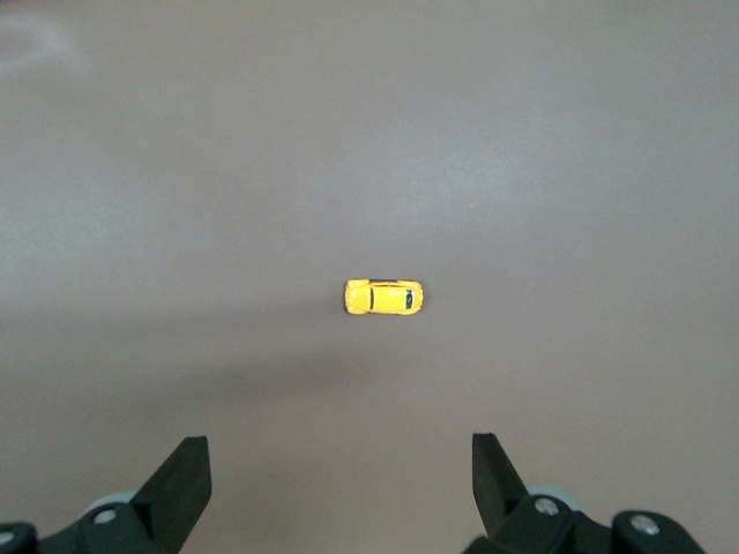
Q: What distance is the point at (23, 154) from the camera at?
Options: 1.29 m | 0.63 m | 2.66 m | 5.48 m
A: 0.63 m
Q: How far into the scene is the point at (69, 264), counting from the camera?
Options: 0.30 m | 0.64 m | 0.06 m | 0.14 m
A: 0.64 m
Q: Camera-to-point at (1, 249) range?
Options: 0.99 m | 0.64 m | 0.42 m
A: 0.64 m
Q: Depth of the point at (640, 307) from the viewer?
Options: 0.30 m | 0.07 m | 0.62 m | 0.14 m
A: 0.62 m
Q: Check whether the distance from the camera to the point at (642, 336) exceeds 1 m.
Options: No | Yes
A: No
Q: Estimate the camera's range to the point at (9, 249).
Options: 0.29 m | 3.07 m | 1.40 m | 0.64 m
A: 0.64 m
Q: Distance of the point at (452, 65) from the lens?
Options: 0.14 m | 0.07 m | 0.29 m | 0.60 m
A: 0.60 m
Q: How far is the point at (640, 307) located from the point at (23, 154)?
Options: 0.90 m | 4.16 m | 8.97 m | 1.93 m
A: 0.90 m
